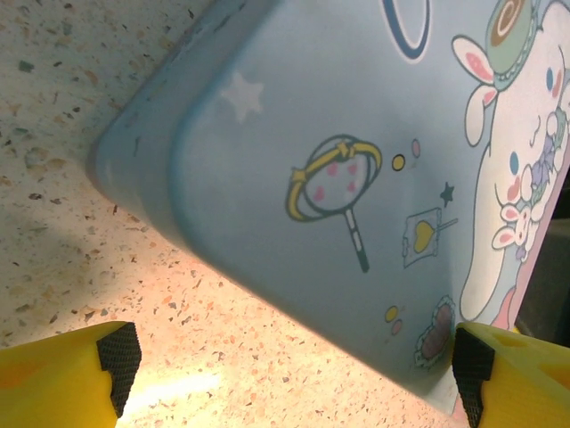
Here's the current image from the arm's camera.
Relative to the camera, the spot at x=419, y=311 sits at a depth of 87 mm.
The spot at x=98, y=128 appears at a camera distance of 100 mm.
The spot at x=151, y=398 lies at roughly 119 mm from the camera.
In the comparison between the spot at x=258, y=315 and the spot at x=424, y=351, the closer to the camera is the spot at x=424, y=351.
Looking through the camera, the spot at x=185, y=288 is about 123 mm away.
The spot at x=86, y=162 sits 99 mm from the camera.
